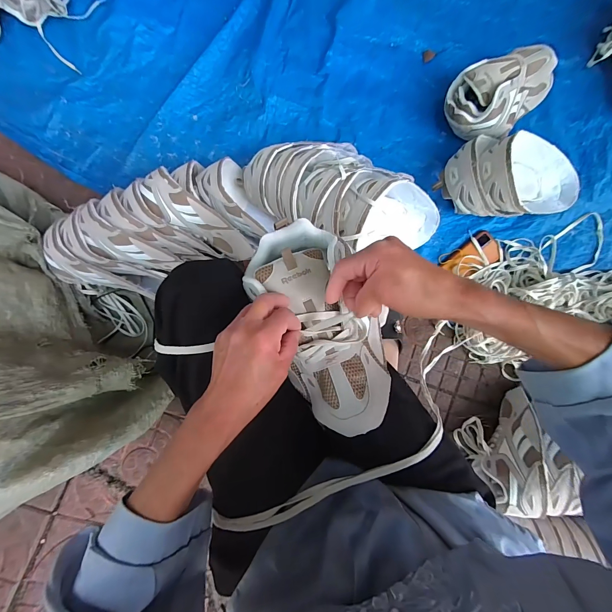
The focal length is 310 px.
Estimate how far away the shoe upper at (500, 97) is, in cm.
68.4
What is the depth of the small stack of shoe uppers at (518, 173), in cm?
67.0
